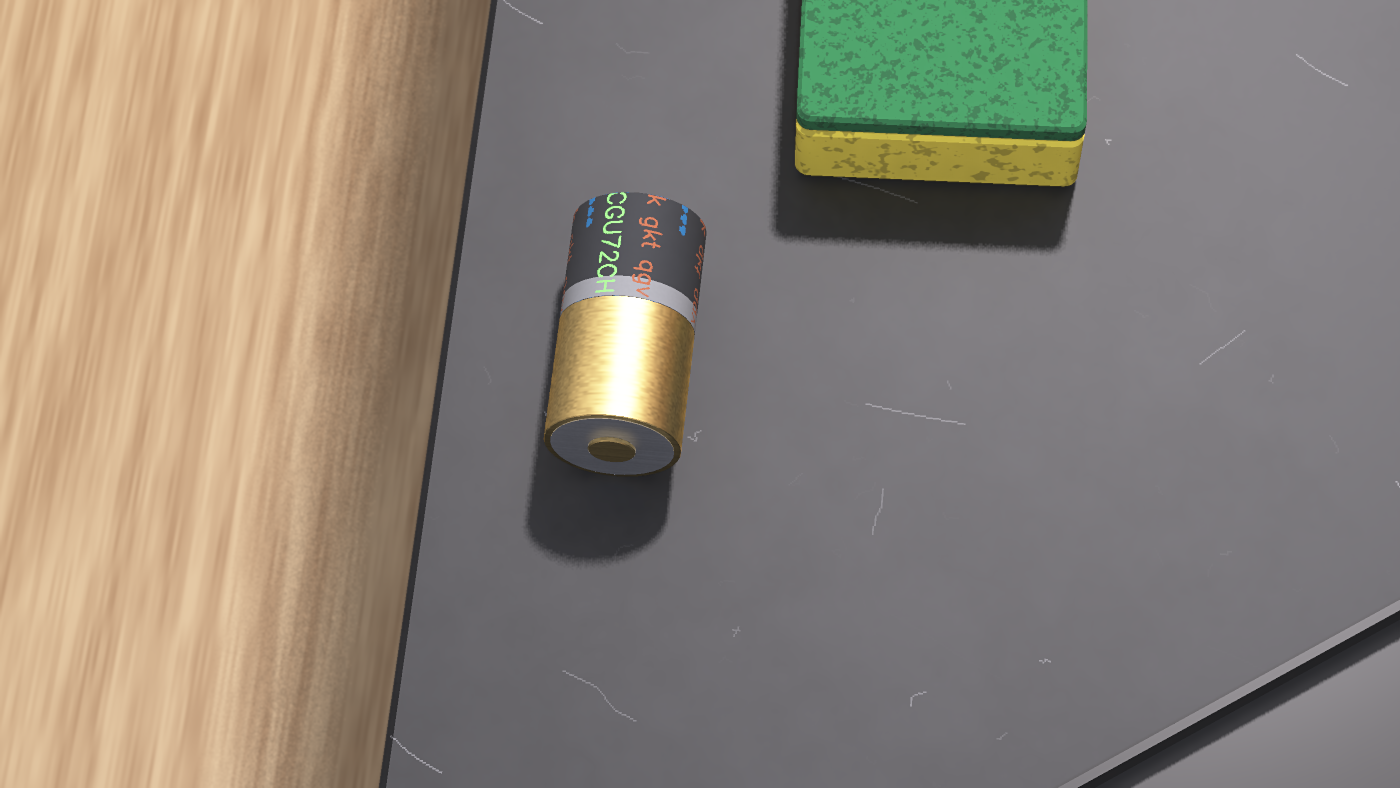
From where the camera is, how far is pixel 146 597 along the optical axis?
1545 mm

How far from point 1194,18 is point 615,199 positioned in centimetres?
16.8

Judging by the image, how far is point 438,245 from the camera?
63.88 inches

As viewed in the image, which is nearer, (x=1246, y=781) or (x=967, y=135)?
(x=1246, y=781)

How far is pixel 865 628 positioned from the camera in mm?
863

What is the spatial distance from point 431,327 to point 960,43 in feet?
2.383

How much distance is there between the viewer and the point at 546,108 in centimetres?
92.9

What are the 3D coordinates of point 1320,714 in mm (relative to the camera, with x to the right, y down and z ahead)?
(145, 75, 849)

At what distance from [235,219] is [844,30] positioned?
2.507 feet

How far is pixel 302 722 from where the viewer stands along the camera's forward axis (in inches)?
59.80

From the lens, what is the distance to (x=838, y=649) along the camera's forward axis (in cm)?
86.0

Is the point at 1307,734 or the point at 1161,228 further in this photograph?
the point at 1161,228

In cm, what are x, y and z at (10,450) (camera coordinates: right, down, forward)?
(-29.9, 2.4, 157.7)

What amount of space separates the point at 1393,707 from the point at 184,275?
86.9cm

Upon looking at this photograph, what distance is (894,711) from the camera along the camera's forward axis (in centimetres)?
85.3

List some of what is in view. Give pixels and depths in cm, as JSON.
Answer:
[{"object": "battery", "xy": [626, 335], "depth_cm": 86.2}]

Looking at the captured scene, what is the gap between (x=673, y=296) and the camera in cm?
87.1
